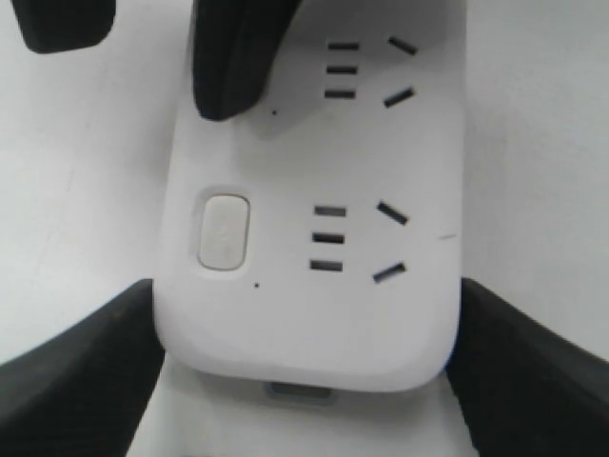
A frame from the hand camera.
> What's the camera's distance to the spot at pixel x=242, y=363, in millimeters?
102 millimeters.
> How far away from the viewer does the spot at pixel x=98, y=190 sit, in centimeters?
About 14.8 centimeters.
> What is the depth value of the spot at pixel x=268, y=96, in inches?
That's 4.6 inches.
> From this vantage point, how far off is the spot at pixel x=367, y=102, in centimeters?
About 11.3 centimeters.
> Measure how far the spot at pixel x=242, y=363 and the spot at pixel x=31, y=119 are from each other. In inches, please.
~4.4 inches
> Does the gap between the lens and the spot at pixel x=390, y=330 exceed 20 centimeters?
No.
